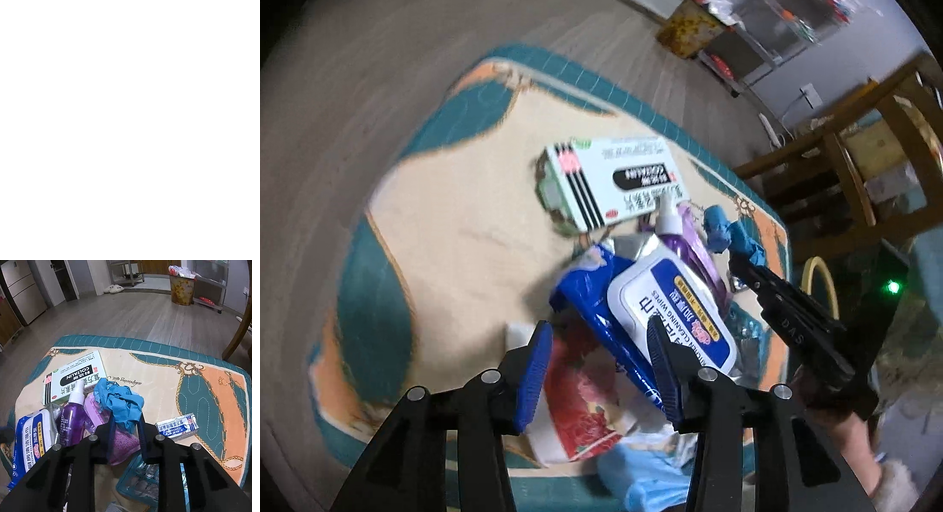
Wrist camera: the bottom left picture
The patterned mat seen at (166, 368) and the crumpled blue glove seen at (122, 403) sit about 119 mm from each other.
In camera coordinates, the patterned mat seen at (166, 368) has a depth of 191 mm.
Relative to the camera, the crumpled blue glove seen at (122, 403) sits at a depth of 107 mm.
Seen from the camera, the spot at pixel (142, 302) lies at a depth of 900 mm.
